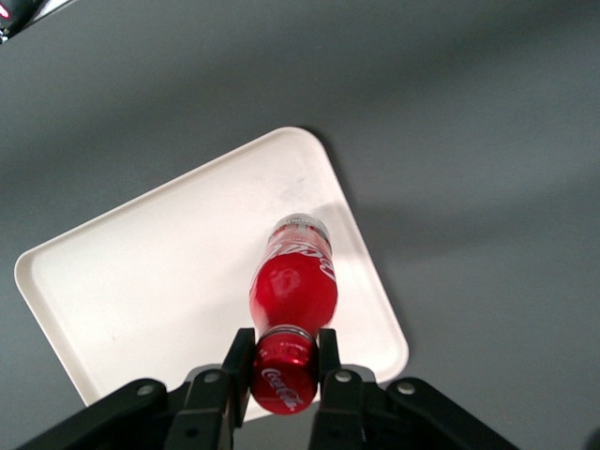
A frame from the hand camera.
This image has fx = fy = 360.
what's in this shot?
A black gripper is holding a red Coca-Cola bottle by its cap end above a cream-white tray on a grey surface.
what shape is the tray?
Rectangle with rounded corners
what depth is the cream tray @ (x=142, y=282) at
about 0.377 m
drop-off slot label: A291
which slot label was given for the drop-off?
The drop-off slot label is A291.
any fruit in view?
No, none visible.
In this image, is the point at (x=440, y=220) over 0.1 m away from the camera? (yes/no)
yes
